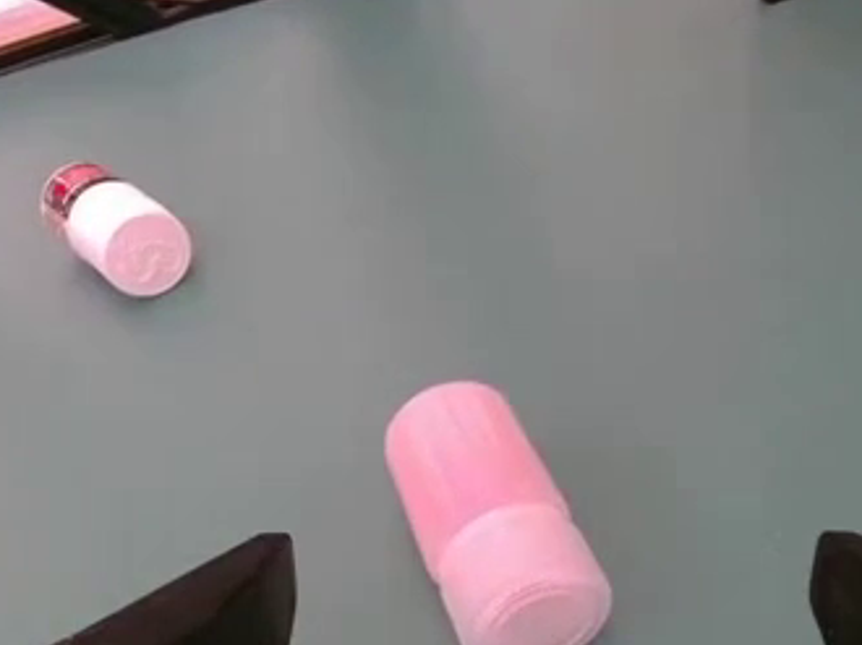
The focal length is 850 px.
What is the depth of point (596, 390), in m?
0.235
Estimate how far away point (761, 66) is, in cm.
34.4
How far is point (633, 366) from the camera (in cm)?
23.8
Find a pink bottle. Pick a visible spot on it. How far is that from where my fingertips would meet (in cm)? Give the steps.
Where the fingertips would meet: at (553, 562), depth ≈ 10.9 cm
Pink bottle: at (505, 549), depth ≈ 16.7 cm
Ahead = object depth - fingertip depth = 16.7 - 10.9 = 5.8 cm
Right of the fingertips ≈ -0.4 cm
Down from the fingertips ≈ 0.7 cm
Distance = √(ahead² + right² + down²) = √(5.8² + (-0.4)² + 0.7²) = 5.9 cm
